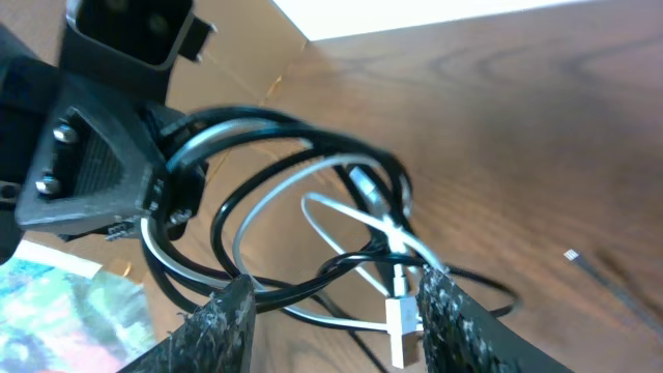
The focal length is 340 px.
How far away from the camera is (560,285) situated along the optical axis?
279 millimetres

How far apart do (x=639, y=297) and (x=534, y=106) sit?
0.218m

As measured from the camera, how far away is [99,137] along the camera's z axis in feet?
0.392

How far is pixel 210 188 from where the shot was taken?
0.885 meters

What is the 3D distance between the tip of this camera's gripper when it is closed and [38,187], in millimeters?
115

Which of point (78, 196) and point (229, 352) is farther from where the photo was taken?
point (78, 196)

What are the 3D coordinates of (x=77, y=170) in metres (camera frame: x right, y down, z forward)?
(-0.095, -0.006, 0.126)

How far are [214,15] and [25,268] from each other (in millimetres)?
757

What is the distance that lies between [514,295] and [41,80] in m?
0.353

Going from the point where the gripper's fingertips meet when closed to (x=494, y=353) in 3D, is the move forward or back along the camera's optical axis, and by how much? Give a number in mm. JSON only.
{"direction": "back", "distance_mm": 38}

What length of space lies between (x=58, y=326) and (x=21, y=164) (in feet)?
3.259

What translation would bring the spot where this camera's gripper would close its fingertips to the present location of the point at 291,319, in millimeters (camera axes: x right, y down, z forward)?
(-51, 151, 368)

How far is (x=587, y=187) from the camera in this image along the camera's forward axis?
0.993ft

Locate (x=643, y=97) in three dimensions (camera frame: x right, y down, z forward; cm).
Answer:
(29.2, -8.1, 30.8)

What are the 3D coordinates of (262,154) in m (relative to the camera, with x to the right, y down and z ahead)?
(-0.152, -0.070, 0.779)

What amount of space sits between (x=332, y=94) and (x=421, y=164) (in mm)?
327

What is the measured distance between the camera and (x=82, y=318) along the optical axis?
2.877 feet

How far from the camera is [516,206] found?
0.336 metres

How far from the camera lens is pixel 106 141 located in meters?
0.116

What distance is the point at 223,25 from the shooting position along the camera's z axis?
0.846 meters

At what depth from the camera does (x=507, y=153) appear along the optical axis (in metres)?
0.372

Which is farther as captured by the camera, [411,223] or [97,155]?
[411,223]

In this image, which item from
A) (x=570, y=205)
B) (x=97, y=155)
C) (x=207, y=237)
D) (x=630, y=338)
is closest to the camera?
(x=97, y=155)

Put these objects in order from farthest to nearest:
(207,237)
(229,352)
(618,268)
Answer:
(207,237) → (618,268) → (229,352)

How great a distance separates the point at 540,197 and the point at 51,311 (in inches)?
42.45

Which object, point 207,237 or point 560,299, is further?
point 207,237

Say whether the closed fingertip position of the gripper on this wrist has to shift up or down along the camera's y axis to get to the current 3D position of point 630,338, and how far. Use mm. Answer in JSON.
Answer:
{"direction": "down", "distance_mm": 74}
